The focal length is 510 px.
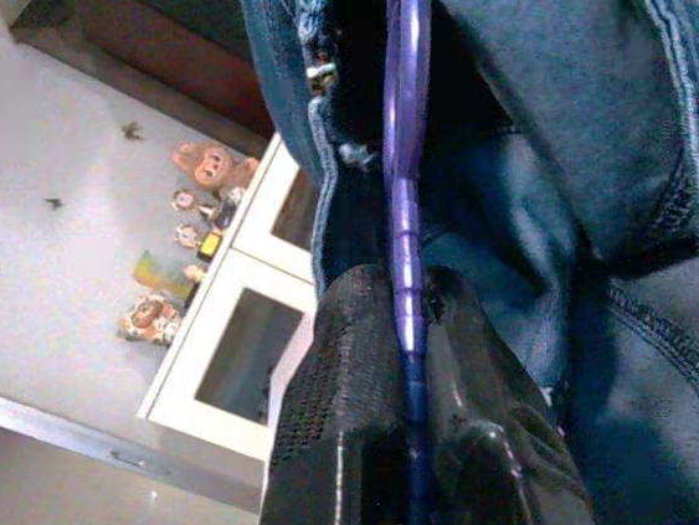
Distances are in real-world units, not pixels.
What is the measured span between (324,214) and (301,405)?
49 mm

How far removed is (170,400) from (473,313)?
3.193 feet

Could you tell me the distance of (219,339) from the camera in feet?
3.178

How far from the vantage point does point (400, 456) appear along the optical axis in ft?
0.207

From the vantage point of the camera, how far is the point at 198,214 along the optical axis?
1.318 meters

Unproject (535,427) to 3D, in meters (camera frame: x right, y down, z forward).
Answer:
(0.023, 0.021, 0.063)

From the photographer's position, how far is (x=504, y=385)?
0.214 ft

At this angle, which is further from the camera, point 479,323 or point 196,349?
point 196,349

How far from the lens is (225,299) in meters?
0.981

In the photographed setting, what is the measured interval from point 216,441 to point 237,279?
0.305 meters

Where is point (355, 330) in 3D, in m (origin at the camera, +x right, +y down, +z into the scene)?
(0.001, 0.009, 0.070)

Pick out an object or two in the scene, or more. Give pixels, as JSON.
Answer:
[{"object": "jeans", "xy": [600, 209]}, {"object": "hanger", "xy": [402, 147]}]

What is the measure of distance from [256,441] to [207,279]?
0.324 meters

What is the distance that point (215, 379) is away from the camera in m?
0.968

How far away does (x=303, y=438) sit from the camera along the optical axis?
6.0 cm

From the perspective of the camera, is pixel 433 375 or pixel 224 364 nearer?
pixel 433 375

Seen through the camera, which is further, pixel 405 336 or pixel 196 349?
pixel 196 349

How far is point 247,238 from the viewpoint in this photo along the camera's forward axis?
3.296 ft
